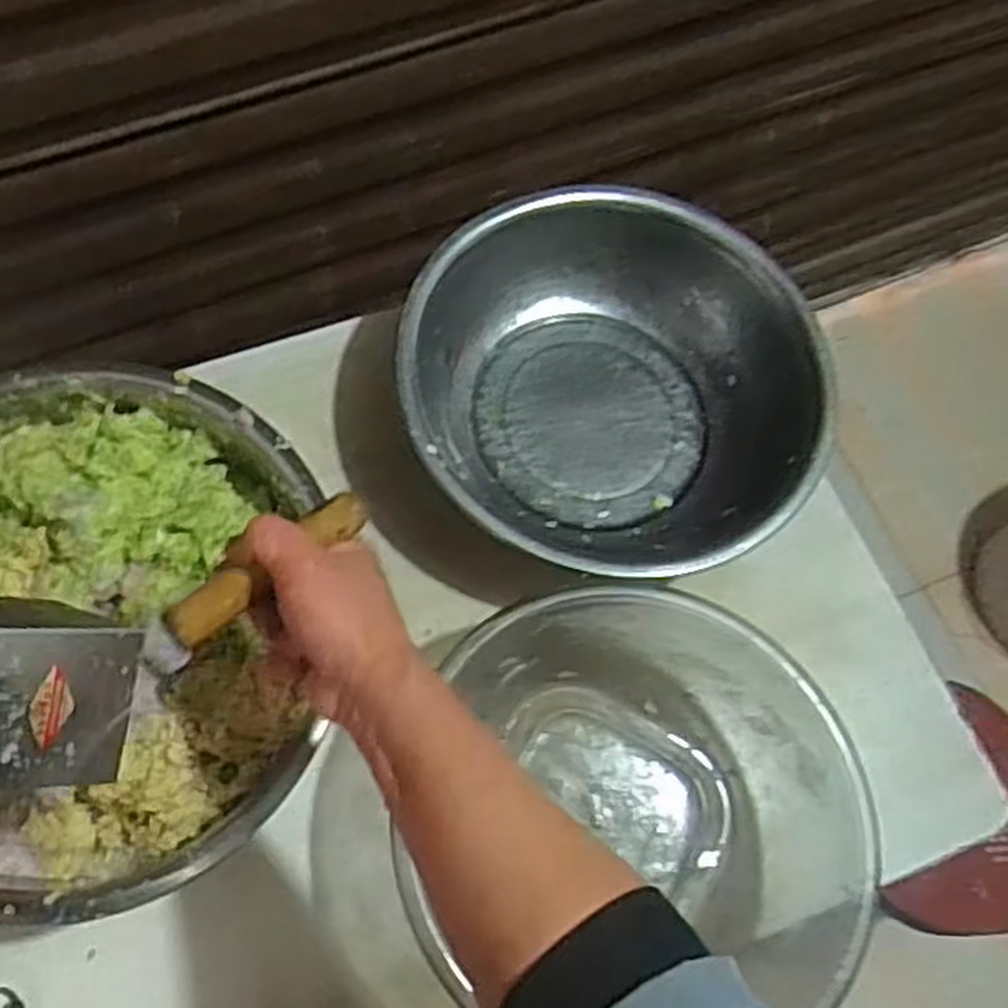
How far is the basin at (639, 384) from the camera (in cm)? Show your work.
Opposite edges: (396, 381), (833, 384)
Actual size: about 37.0 cm
Size in pixels = sqrt((833 - 396)^2 + (384 - 381)^2) = 437 px
Focal length: about 940 px
Depth = focal length * actual size / size in pixels = 940 * 37.0 / 437 = 79.6 cm
